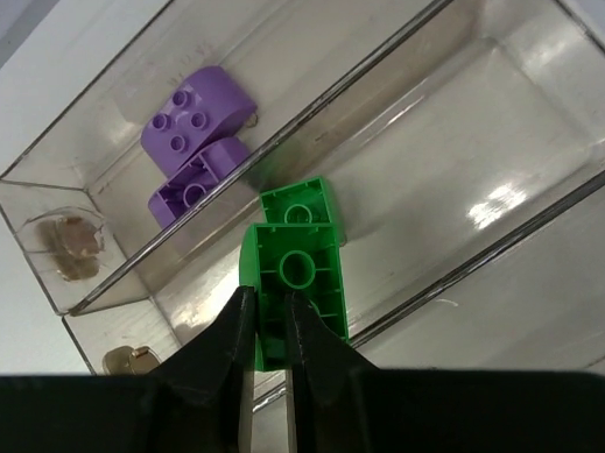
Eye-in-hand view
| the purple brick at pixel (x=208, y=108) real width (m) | 0.031 |
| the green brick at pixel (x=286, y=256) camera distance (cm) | 14.0 |
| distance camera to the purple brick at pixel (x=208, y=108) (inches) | 9.0 |
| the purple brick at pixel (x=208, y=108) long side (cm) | 5.8 |
